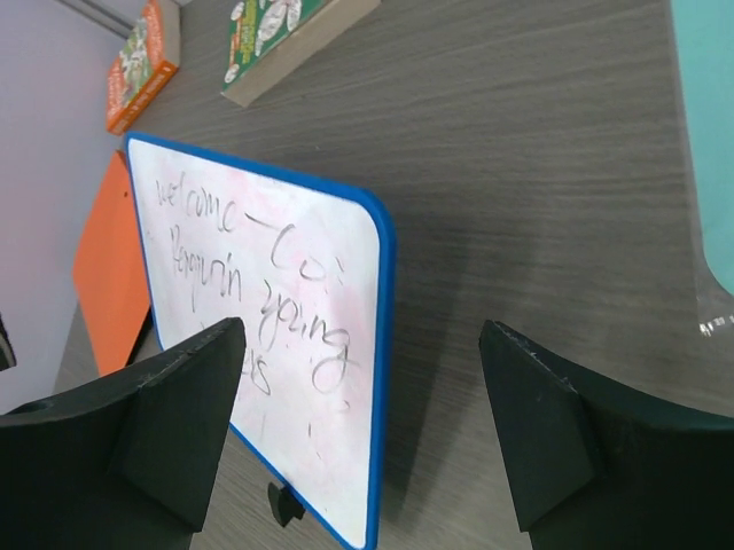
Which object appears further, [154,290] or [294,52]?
[294,52]

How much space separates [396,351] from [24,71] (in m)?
0.772

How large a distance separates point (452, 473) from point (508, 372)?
6.42 inches

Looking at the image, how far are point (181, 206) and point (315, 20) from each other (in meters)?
0.218

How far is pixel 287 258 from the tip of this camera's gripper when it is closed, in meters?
0.090

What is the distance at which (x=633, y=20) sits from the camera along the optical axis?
0.243 metres

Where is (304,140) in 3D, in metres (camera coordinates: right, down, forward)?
(-0.059, -0.124, 0.415)

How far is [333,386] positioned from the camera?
0.226 meters

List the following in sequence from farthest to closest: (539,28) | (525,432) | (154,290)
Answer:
1. (154,290)
2. (539,28)
3. (525,432)

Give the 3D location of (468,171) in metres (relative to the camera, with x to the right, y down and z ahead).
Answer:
(0.065, -0.067, 0.292)

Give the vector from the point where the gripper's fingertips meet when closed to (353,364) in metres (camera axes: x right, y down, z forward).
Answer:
(-0.004, 0.024, 0.059)

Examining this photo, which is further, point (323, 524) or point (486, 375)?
point (323, 524)

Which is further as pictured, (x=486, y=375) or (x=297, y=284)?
(x=297, y=284)

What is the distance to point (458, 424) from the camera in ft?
0.857

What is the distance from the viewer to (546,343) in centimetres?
23.9

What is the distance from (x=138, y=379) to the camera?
9.1 cm

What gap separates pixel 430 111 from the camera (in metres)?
0.324

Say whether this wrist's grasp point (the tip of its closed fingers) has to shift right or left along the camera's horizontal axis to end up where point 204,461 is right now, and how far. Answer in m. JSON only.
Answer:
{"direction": "left", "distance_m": 0.039}

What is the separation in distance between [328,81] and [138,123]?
453 mm

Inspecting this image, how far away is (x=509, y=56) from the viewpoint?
0.290 metres

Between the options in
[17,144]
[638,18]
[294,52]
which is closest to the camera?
[638,18]

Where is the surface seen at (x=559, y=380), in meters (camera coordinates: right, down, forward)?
(0.039, 0.022, 0.091)

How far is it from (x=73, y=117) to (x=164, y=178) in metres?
0.582

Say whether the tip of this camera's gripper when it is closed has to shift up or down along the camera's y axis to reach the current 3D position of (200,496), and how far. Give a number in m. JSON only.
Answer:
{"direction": "down", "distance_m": 0.038}

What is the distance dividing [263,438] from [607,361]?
220mm

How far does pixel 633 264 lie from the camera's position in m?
0.219

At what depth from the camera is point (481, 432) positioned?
0.252m
